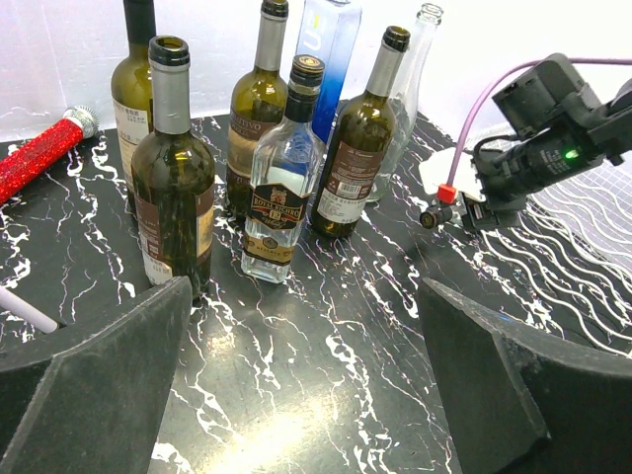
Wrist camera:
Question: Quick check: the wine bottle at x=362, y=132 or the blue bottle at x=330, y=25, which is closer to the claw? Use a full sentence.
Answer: Out of the wine bottle at x=362, y=132 and the blue bottle at x=330, y=25, the TCP is closer to the wine bottle.

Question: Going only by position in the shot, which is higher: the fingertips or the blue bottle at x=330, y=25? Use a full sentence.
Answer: The blue bottle at x=330, y=25 is higher in the shot.

